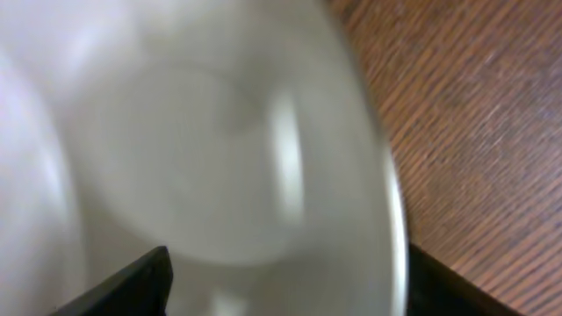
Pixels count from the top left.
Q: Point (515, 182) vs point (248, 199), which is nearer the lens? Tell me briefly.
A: For point (515, 182) versus point (248, 199), closer to the camera is point (515, 182).
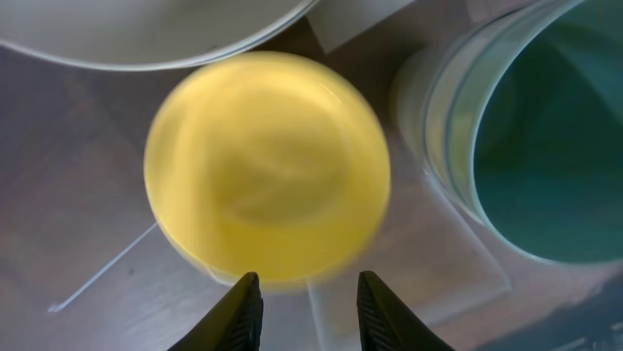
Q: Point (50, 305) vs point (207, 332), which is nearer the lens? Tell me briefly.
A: For point (50, 305) versus point (207, 332), closer to the camera is point (207, 332).
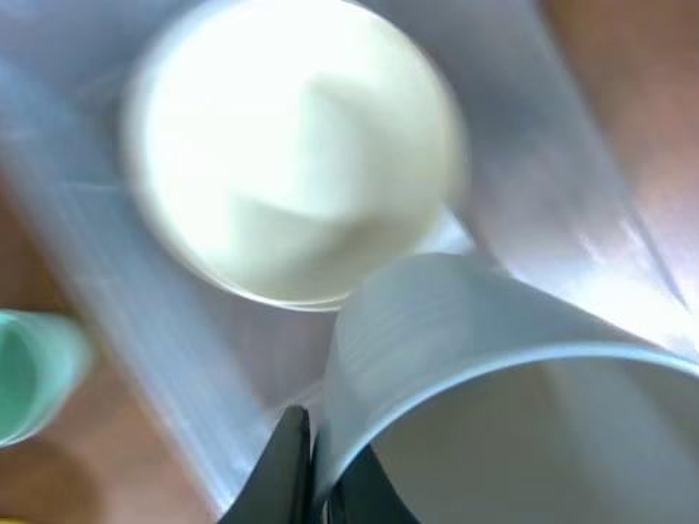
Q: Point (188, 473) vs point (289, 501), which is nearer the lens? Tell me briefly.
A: For point (188, 473) versus point (289, 501), closer to the camera is point (289, 501).
